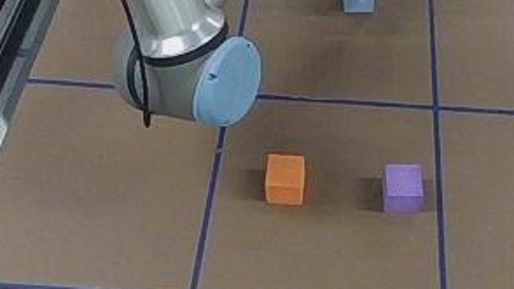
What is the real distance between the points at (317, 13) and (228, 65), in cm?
61.9
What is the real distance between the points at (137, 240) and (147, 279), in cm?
7.1
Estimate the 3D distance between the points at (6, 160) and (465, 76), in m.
0.875
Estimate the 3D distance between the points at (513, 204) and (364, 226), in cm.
26.3
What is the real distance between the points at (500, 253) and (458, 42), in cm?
46.3
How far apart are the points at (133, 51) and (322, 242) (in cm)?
44.6
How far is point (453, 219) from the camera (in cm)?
109.9
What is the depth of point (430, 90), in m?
1.260
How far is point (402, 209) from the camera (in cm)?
109.9
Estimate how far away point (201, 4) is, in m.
0.779
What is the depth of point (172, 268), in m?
1.048
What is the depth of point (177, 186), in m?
1.135
